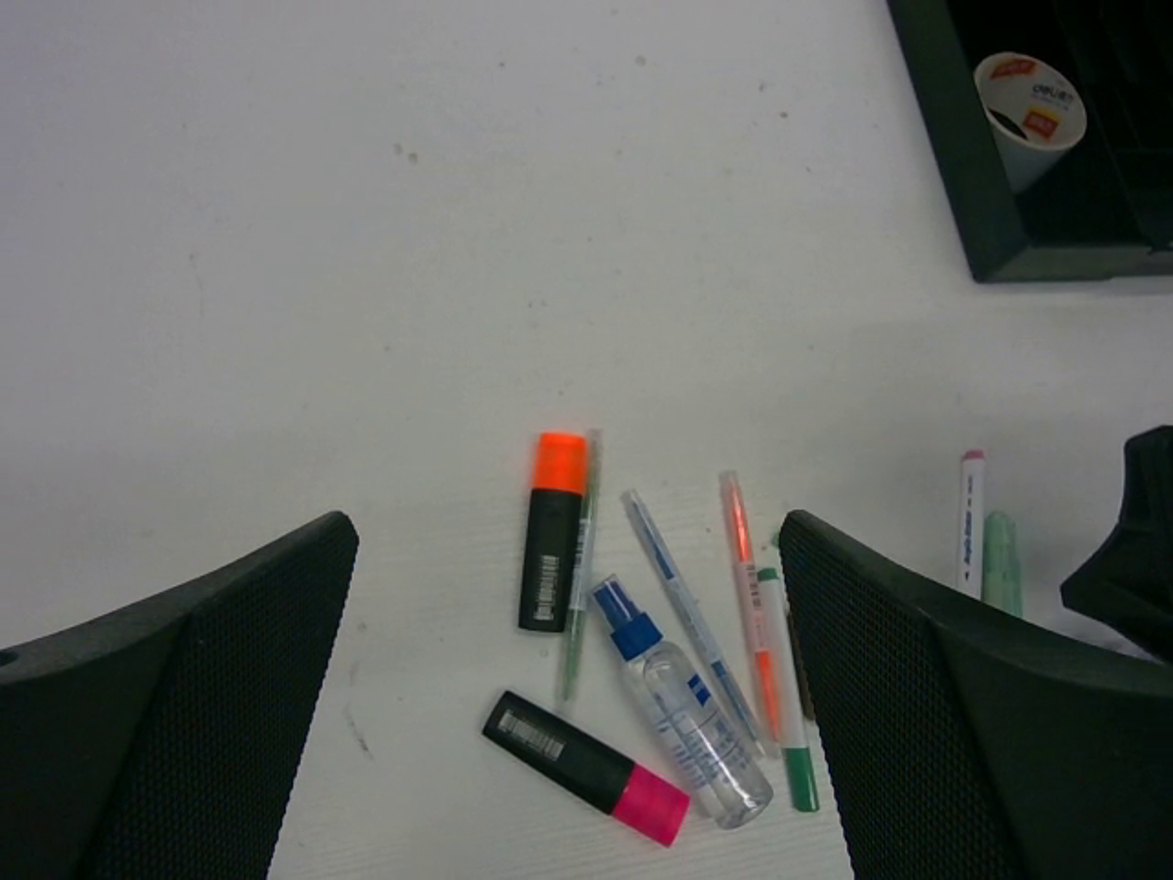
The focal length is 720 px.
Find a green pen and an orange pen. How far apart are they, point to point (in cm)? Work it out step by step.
Green pen: pixel (576, 615), depth: about 36.5 cm
Orange pen: pixel (730, 494), depth: about 40.0 cm
Difference in the image plane: about 10.4 cm
Depth difference = 40.0 - 36.5 = 3.5 cm
Distance = sqrt(difference in the image plane^2 + depth difference^2) = sqrt(10.4^2 + 3.5^2) = 11.0 cm
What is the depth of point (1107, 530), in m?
0.43
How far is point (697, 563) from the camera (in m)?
0.39
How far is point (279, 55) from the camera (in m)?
0.45
